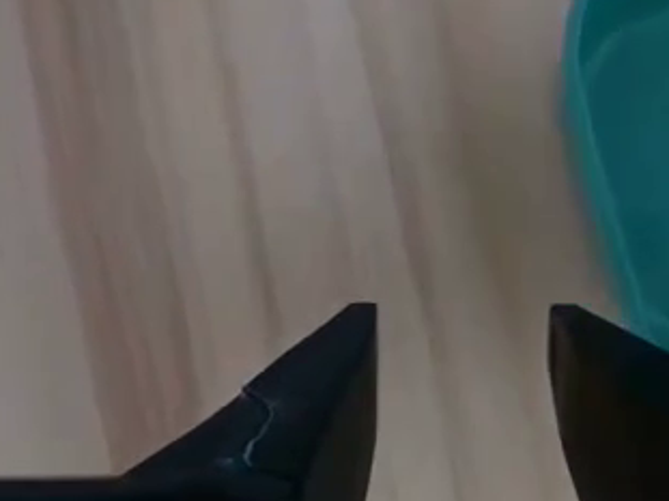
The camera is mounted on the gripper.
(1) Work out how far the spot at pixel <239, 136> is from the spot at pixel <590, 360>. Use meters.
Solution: About 0.117 m.
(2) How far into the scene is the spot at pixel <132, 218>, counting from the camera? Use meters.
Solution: About 0.184 m.
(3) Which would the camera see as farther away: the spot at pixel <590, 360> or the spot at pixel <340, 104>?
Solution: The spot at pixel <340, 104>.
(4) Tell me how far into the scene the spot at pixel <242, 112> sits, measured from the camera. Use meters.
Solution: About 0.178 m.
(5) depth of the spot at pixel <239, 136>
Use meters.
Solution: About 0.179 m.
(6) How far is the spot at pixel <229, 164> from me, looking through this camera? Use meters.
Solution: About 0.180 m.
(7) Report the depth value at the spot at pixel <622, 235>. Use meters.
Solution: About 0.163 m.
